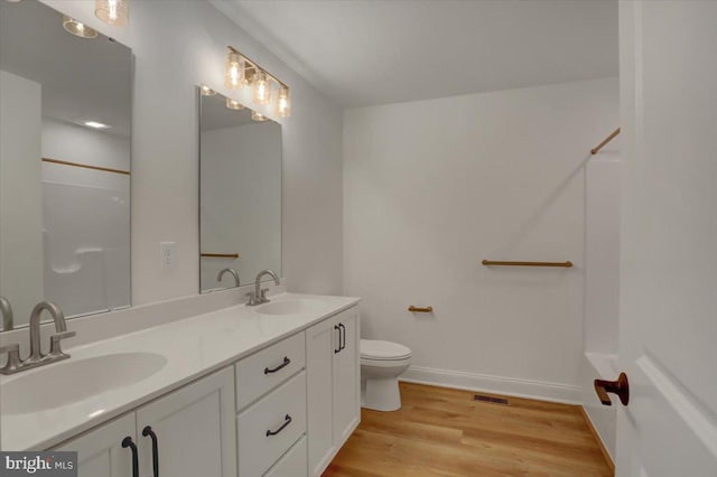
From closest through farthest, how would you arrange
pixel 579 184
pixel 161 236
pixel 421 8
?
pixel 161 236 < pixel 421 8 < pixel 579 184

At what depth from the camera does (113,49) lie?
4.37ft

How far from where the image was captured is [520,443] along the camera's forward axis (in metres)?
2.12

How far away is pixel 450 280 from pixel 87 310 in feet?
8.05

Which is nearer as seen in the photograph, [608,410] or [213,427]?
[213,427]

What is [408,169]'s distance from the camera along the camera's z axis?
308 centimetres

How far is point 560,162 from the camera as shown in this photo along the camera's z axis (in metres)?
2.67

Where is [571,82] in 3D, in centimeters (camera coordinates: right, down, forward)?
(161, -118, 265)

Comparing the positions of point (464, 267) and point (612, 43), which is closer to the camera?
point (612, 43)

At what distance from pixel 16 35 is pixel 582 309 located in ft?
11.0

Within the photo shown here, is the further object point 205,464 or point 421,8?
point 421,8

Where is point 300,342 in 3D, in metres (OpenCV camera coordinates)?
(-0.26, 0.46, 1.56)

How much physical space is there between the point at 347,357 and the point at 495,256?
1519mm

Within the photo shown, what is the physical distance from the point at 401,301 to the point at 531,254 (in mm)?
1128

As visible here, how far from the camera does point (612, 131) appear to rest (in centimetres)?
256

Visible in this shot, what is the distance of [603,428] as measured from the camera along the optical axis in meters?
2.05

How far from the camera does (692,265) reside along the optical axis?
0.42m

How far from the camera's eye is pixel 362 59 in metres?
2.36

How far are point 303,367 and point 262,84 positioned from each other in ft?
5.14

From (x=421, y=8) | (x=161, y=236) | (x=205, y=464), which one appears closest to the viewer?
(x=205, y=464)

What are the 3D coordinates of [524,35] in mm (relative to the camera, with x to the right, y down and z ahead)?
(980, -1198, 2068)

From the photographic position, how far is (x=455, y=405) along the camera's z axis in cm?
261

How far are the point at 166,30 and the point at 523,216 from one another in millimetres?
2585
